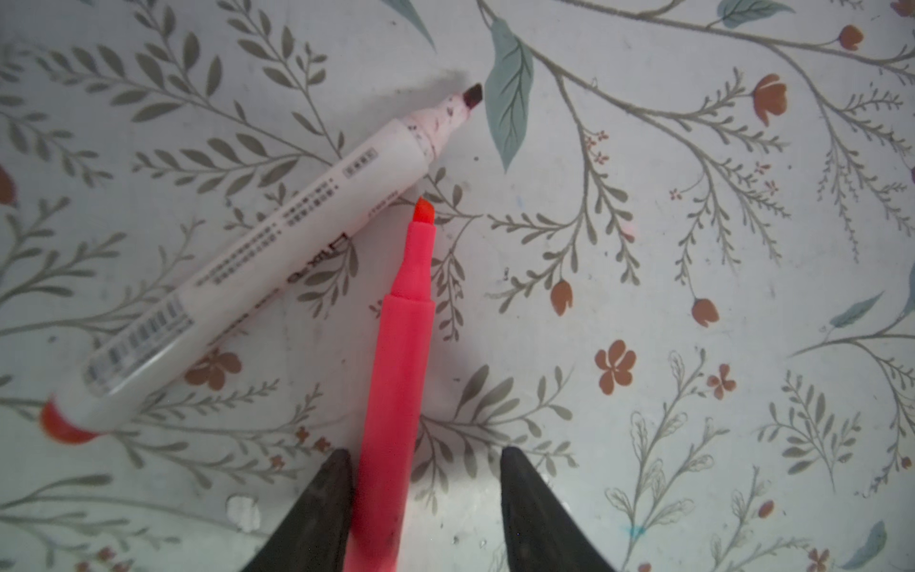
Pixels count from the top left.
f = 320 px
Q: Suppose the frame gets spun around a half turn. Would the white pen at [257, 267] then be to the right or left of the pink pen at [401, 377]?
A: right
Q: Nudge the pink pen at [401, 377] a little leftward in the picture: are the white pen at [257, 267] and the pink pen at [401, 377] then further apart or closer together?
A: closer together
